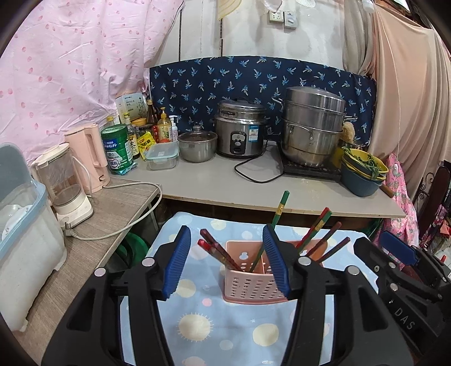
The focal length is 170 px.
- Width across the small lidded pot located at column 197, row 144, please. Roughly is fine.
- 18 centimetres
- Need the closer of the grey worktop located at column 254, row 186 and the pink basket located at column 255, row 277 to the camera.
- the pink basket
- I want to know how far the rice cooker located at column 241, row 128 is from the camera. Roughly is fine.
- 73 centimetres
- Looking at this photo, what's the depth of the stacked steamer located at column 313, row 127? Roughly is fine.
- 58 centimetres
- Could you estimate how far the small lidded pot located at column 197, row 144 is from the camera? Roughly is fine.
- 74 centimetres
